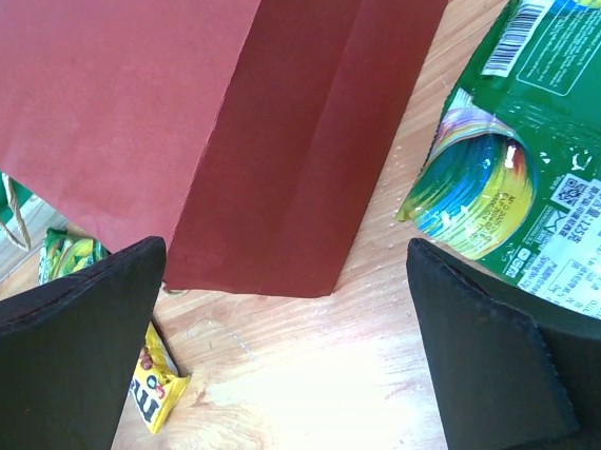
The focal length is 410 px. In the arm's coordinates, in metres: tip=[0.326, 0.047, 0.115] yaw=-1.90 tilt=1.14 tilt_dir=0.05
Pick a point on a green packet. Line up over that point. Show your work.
Green packet: pixel (528, 186)
Where the gripper would land: (405, 250)
Offset right in the image: about 0.070 m
Offset up in the image: about 0.025 m
Image right, in the arm's axes = (cos(yaw), sin(yaw)) = (cos(-1.90), sin(-1.90)) = (-0.323, -0.946)
Image up, in the arm's axes = (-sin(yaw), cos(yaw)) = (0.946, -0.323)
Move = offset right * image right + offset up * image up = 0.070 * (-0.323, -0.946) + 0.025 * (0.946, -0.323) = (0.001, -0.074) m
Target = tip + move = (0.326, 0.047) + (0.001, -0.074) = (0.327, -0.027) m
Distance to move = sqrt(0.001^2 + (-0.074)^2) = 0.074 m
Lined up before moving (within 0.02 m)? 0.074 >= 0.02, so no
